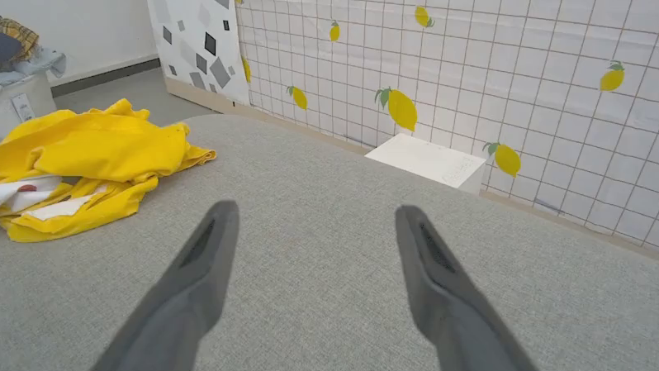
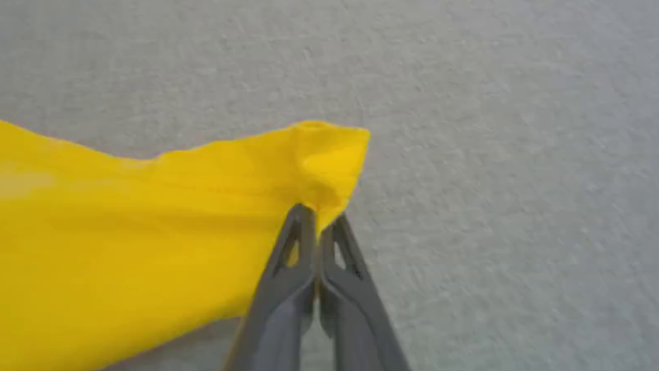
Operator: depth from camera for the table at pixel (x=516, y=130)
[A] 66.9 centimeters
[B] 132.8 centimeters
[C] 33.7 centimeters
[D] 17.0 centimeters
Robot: D
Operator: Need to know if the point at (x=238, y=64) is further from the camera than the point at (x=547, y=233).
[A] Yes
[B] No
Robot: A
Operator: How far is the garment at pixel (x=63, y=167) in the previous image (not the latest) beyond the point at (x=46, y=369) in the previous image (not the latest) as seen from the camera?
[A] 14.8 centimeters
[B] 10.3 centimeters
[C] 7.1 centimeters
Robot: B
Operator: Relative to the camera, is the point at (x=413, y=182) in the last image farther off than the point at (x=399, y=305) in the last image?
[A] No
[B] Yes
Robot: B
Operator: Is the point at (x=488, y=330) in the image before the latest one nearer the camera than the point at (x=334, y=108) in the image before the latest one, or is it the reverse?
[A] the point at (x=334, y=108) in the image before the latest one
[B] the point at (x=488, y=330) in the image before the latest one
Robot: B
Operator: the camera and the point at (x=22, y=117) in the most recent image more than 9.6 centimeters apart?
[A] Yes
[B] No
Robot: A
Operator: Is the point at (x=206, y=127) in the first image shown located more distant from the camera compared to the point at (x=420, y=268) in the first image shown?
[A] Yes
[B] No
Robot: A
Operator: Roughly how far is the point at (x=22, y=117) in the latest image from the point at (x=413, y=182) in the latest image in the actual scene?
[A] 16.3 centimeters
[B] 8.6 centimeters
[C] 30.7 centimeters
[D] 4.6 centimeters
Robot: A
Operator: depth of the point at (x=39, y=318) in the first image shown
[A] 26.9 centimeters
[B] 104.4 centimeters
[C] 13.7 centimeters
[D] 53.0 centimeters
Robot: A
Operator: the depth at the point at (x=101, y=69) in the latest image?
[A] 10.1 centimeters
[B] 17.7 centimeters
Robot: B
